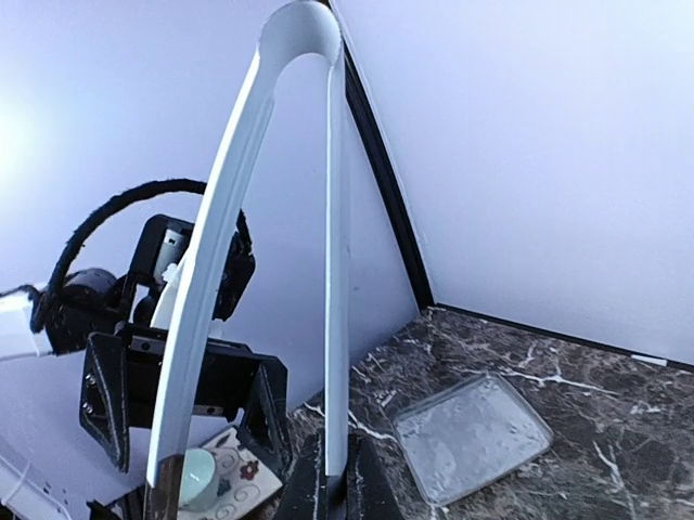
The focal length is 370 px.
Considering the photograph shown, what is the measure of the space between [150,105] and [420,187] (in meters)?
0.517

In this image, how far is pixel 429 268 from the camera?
2.624 ft

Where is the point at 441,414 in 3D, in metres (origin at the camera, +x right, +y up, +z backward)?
(0.157, -0.229, -0.507)

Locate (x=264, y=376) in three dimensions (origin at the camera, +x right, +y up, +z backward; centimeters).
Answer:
(-4.8, -7.6, -23.4)

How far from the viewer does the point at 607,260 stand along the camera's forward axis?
44.3 centimetres

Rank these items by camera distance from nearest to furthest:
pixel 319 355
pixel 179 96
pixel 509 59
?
pixel 509 59
pixel 179 96
pixel 319 355

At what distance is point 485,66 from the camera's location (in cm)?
46.7

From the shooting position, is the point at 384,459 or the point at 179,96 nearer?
the point at 384,459

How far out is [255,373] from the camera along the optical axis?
24.3 cm

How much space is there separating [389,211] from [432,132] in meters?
0.214

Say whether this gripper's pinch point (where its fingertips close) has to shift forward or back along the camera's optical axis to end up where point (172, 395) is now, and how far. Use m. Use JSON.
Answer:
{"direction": "back", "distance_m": 0.017}

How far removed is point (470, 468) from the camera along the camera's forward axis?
1.317 feet

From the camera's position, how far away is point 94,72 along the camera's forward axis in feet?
1.480

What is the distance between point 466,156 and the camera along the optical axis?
582 millimetres

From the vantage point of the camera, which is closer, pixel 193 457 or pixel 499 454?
pixel 499 454

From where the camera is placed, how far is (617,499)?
26.7 cm

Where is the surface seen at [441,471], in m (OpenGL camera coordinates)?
(0.136, -0.273, -0.414)

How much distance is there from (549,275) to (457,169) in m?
0.242

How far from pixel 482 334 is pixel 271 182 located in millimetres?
473

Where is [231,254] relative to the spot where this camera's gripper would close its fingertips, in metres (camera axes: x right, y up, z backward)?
(-0.060, 0.056, -0.110)

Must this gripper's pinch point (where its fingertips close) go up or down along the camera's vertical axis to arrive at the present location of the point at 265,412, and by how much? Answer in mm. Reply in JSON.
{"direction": "down", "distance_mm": 44}

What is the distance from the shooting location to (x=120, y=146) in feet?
1.632

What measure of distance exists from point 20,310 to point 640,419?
68.2cm

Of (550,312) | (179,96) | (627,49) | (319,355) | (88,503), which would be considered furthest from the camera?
(319,355)

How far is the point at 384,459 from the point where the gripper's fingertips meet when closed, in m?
0.447

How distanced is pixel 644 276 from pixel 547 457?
28.3 cm

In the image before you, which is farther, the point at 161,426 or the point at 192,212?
the point at 192,212
